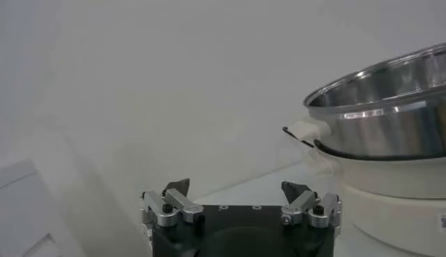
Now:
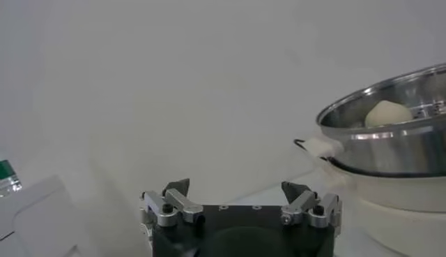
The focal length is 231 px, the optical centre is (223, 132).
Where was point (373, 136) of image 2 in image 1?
[363, 114]
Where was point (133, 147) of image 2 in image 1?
[114, 133]
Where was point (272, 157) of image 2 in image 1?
[261, 146]
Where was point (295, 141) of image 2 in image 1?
[284, 129]
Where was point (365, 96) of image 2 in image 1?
[357, 80]
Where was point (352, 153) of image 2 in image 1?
[339, 135]
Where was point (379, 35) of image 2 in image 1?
[375, 18]
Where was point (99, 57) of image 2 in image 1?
[78, 36]
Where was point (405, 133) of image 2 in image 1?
[396, 109]
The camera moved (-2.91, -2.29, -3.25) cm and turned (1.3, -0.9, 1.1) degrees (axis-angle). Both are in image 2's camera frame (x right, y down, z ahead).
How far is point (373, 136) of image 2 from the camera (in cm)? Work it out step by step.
In image 1: (363, 114)
Lens distortion: small
With the camera's turn undone = (363, 114) rotated by (-1.3, 0.9, -1.1) degrees = (367, 116)
Parallax in y = 116 - 136 = -20 px
Pixels from centre = 116 - 132 = -16 px
Depth = (focal length × move down - pixels from centre × move ahead) / parallax = (231 × (-2.29) - (-16) × (-3.25)) / (-20) = (-528.99 - 52) / (-20) = -580.99 / (-20) = 29.0 cm
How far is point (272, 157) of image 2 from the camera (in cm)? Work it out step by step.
In image 1: (261, 146)
Lens distortion: small
With the camera's turn undone = (261, 146) rotated by (-1.3, 0.9, -1.1) degrees = (265, 151)
Parallax in x = 265 - 272 = -7 px, too small to triangulate
Depth by eye ≈ 70.3 cm
